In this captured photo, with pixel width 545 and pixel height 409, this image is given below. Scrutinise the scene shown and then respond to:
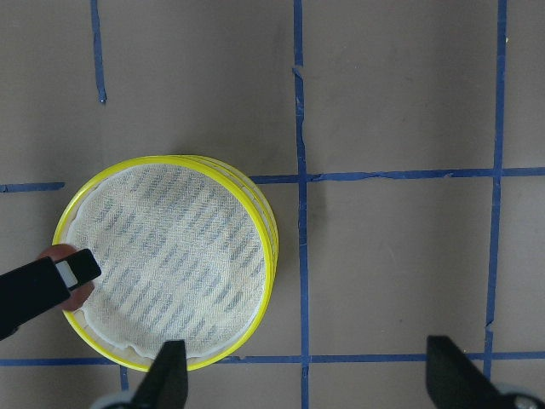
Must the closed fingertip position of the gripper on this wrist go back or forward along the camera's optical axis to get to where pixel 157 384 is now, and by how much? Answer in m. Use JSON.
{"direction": "back", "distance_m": 0.045}

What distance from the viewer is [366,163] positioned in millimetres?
482

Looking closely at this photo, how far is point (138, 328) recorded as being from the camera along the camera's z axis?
0.433m

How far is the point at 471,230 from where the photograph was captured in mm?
489

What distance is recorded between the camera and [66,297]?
0.990 ft

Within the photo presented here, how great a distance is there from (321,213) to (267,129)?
4.81 inches

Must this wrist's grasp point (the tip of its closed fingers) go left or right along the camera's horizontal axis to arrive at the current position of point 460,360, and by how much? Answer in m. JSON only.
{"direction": "right", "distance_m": 0.047}

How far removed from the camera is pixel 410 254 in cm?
49.7

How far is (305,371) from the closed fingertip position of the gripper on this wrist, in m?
0.400

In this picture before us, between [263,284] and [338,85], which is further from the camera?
[338,85]

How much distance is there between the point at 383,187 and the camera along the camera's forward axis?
0.485 metres

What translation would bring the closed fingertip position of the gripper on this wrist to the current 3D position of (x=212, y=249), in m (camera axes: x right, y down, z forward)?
(-0.077, -0.012, 0.257)

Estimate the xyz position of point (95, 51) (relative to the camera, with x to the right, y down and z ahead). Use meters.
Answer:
(-0.213, -0.185, 0.472)

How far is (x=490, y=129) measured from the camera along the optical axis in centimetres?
47.0

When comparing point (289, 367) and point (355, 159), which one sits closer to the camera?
point (355, 159)

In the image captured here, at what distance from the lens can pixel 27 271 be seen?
0.286 meters

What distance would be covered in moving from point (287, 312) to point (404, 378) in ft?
0.591

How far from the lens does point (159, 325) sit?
1.422 ft

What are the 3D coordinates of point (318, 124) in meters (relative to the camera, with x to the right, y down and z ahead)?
(0.055, -0.098, 0.477)

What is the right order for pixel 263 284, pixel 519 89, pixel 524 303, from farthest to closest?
pixel 524 303 > pixel 519 89 > pixel 263 284

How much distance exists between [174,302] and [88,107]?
26.0 centimetres

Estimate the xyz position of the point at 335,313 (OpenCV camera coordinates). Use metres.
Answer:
(0.080, 0.140, 0.512)

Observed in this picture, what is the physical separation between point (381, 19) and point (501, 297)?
374 millimetres

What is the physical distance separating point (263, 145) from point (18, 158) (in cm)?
30.9

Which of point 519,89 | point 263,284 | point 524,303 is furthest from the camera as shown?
point 524,303

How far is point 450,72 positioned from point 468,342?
1.120 feet
